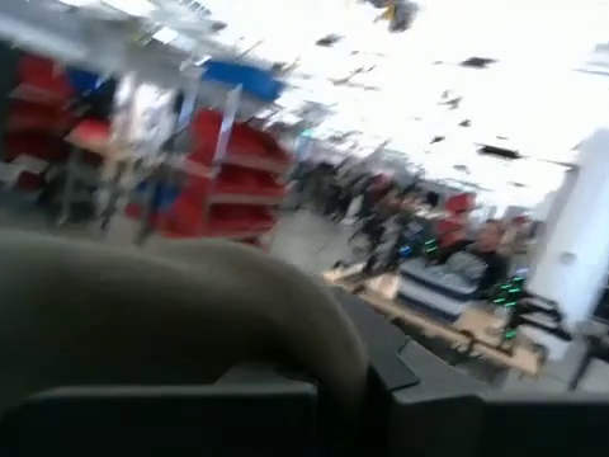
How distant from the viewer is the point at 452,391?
0.185 feet

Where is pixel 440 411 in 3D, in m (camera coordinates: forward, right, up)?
(0.045, 0.015, -0.020)

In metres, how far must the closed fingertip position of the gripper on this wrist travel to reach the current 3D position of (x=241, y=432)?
0.07

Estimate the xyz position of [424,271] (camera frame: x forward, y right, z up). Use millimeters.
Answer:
(2432, 697, -249)

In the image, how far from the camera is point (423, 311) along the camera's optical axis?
2391mm

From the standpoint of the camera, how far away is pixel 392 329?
0.08 metres

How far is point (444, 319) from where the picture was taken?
7.666 ft

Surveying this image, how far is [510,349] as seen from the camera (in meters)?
2.17

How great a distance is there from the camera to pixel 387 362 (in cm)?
6.6

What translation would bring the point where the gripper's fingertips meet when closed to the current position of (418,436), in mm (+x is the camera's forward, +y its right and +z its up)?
(-59, 9, -6)

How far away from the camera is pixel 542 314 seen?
233.9 centimetres

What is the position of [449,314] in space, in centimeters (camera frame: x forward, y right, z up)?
(232.1, 80.6, -47.8)

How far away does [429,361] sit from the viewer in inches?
2.63

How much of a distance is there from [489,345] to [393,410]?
7.794ft

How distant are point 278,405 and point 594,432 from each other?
2.8 centimetres

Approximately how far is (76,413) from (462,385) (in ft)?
0.16

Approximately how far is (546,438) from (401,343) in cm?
3.6

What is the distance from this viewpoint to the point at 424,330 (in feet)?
7.53
